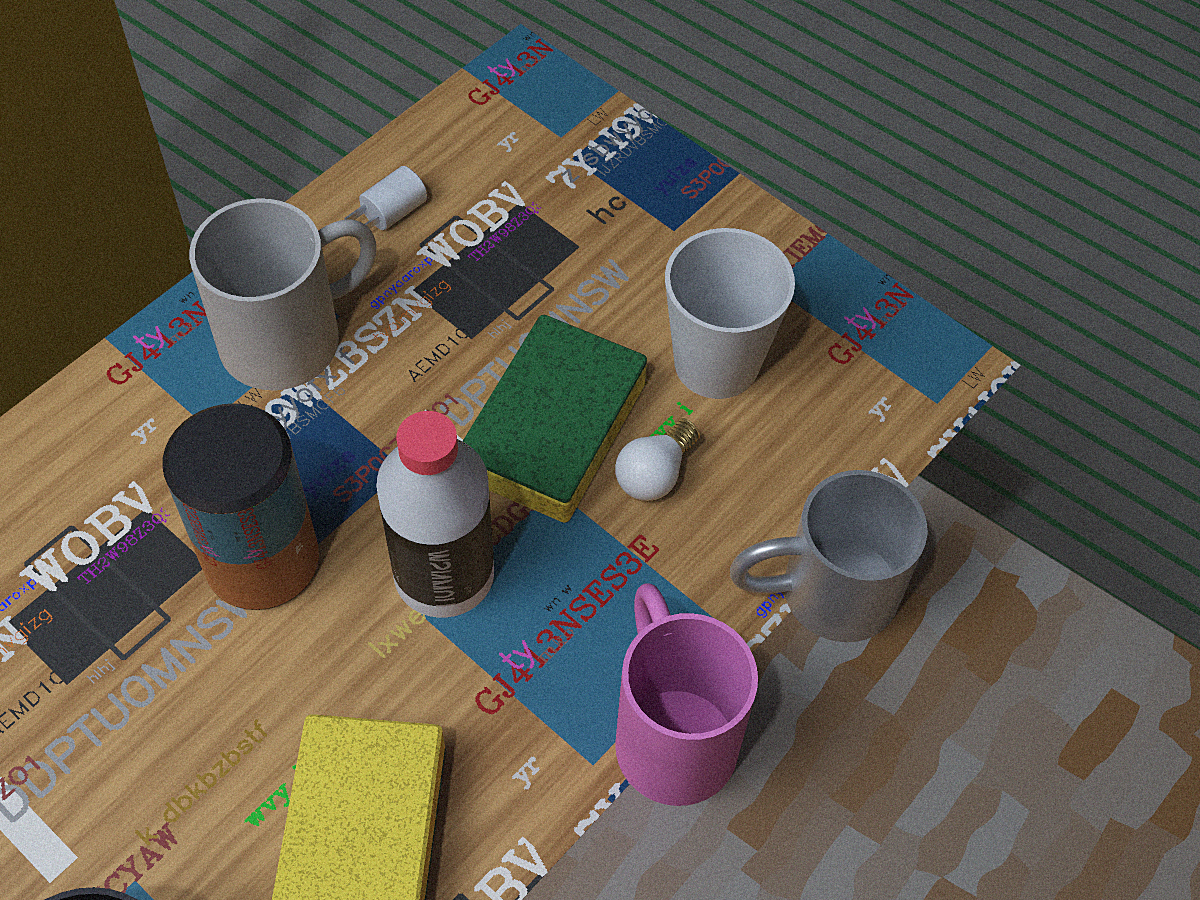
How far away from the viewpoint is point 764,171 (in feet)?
6.36

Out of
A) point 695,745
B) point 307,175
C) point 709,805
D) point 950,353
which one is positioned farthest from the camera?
point 307,175

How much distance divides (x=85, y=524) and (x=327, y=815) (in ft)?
0.81

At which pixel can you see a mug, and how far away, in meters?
[853,540], 0.940 meters

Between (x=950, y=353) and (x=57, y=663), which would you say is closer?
(x=57, y=663)

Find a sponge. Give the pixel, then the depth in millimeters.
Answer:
(555, 415), 948 millimeters

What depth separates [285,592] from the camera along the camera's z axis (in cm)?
90.0

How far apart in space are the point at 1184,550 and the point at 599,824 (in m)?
1.04

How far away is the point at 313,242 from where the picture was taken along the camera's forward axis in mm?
950

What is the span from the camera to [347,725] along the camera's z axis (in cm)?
84.2

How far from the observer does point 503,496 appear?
951 millimetres

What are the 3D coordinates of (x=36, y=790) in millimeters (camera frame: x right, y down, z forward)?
(-301, 182, 854)

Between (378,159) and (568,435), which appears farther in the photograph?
(378,159)

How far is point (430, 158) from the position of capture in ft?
3.57

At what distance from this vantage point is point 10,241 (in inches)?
50.24

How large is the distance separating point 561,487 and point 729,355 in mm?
126

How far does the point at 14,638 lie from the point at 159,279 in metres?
0.63

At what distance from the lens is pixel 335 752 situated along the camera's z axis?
0.83 meters

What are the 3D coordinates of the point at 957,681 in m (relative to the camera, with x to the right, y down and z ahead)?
(0.201, 0.130, 0.900)
